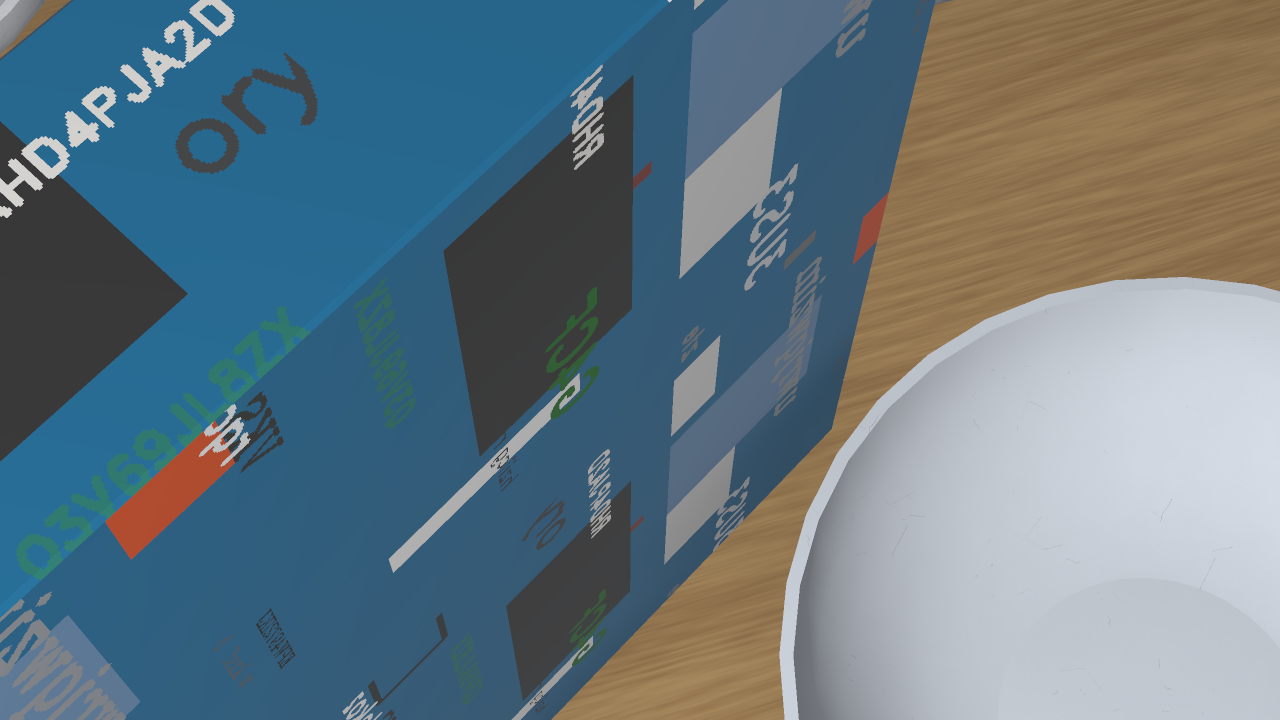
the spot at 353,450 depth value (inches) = 11.6
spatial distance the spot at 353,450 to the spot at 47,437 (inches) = 2.1
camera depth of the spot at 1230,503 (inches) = 20.9
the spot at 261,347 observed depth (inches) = 10.0
